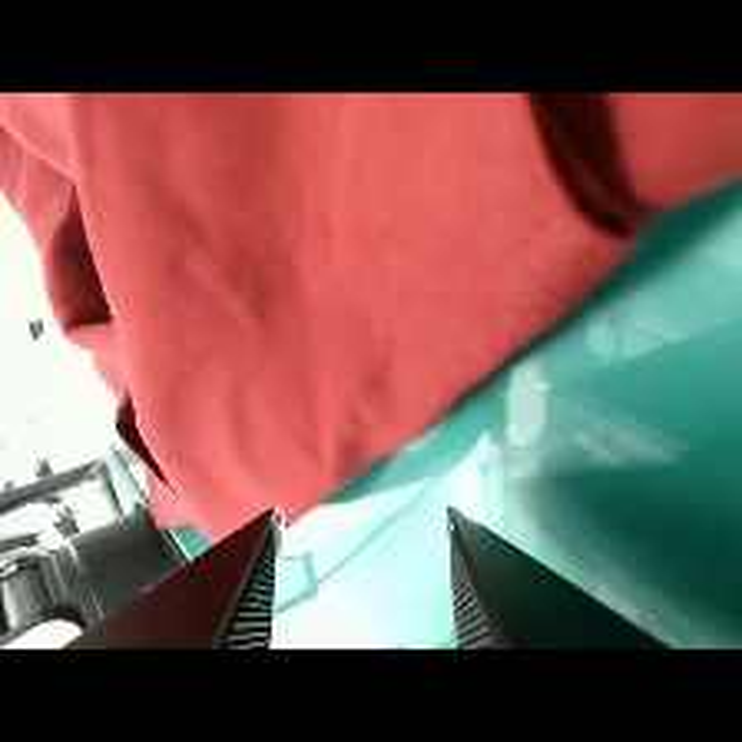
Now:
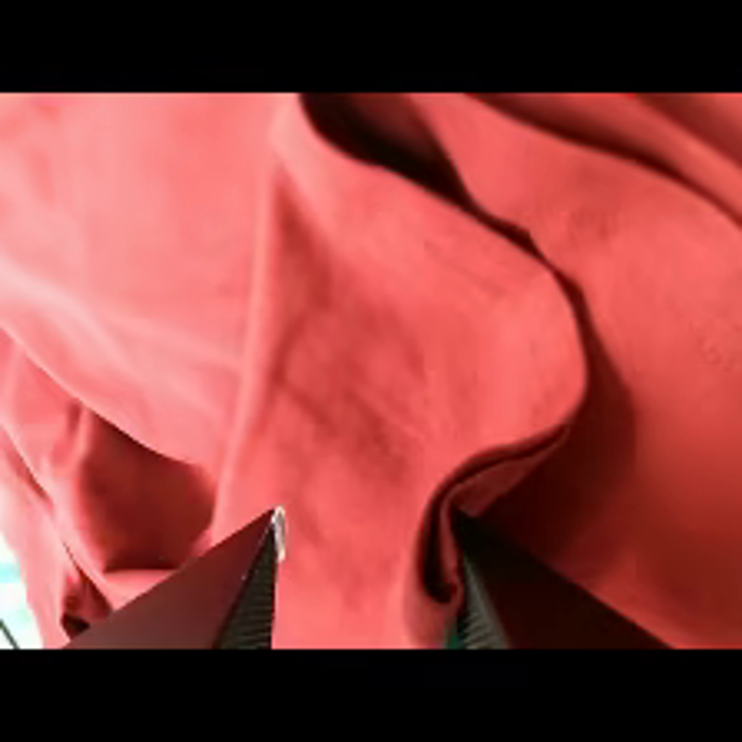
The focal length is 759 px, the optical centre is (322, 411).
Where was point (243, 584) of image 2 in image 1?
on the gripper
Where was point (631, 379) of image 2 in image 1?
out of view
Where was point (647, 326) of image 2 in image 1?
out of view
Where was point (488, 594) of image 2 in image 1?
on the gripper
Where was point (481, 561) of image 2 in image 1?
on the gripper
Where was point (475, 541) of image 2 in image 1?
on the gripper
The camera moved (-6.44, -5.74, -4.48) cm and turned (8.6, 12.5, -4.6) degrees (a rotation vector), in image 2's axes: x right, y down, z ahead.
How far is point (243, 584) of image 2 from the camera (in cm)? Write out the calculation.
In image 1: it moves with the camera, so can't triangulate
Depth: about 12.5 cm
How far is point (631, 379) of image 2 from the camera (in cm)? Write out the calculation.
In image 1: out of view, so can't triangulate
Depth: about 14.6 cm
